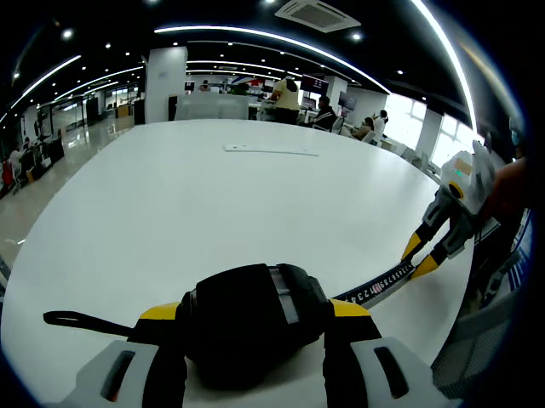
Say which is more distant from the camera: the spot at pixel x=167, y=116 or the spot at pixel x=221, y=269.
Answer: spot at pixel x=167, y=116
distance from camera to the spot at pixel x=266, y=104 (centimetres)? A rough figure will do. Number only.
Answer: 268
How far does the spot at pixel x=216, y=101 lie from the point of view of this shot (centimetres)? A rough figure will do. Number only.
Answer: 95
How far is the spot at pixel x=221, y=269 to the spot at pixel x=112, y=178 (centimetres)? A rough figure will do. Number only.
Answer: 33
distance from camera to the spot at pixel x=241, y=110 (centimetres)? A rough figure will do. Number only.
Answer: 99
